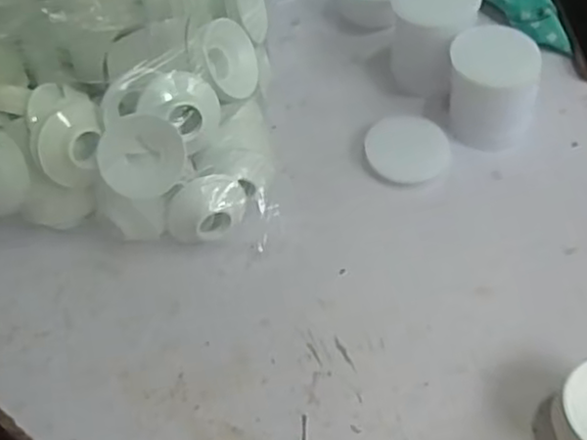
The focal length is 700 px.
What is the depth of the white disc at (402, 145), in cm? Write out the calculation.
Edge pixels: (363, 150), (451, 150)
Physical size: about 6.4 cm
Apparent size = 451 - 363 = 88 px
Depth = focal length * physical size / apparent size = 700 * 6.4 / 88 = 50.9 cm
